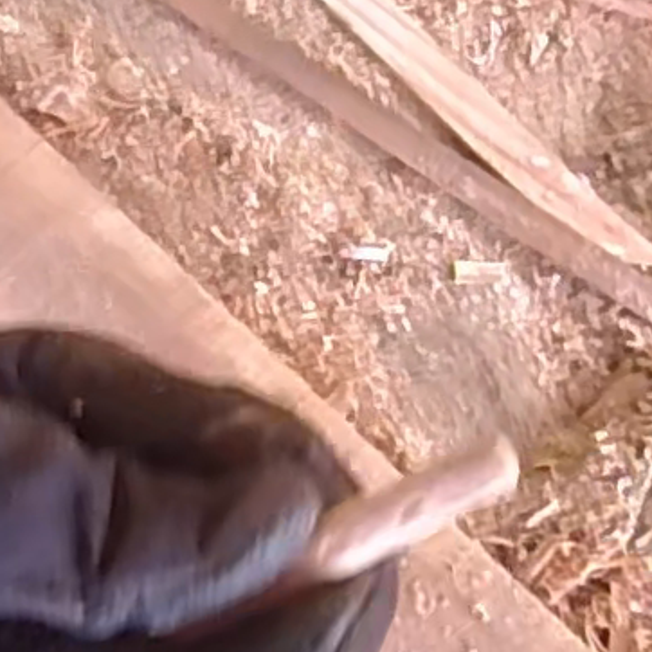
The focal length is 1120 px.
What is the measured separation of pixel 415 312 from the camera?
720 mm

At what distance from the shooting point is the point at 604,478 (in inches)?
26.66

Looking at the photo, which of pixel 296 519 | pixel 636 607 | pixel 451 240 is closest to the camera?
pixel 296 519

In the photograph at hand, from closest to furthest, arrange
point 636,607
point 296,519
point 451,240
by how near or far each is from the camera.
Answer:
1. point 296,519
2. point 636,607
3. point 451,240

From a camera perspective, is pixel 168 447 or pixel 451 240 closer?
pixel 168 447

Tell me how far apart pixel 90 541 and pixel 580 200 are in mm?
611

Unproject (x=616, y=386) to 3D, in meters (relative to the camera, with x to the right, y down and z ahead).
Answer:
(0.184, 0.037, 0.717)

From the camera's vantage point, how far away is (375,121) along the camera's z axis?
2.460 feet

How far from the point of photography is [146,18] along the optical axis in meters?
0.76

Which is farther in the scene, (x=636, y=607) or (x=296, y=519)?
(x=636, y=607)

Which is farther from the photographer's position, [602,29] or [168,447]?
[602,29]

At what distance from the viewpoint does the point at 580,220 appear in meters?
0.73

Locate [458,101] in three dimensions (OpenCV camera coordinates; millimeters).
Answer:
(90, -152, 751)

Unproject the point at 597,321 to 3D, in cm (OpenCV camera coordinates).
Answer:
(17.5, -0.4, 72.9)

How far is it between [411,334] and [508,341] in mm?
63

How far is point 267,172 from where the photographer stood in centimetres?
72.6

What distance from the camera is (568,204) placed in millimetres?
733

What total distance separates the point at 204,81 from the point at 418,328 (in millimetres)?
222

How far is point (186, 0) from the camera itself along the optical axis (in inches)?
29.91

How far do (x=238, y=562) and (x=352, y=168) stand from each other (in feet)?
1.91

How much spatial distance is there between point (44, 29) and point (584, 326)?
41.3cm

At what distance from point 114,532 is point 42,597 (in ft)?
0.05

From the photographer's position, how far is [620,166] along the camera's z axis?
756 millimetres
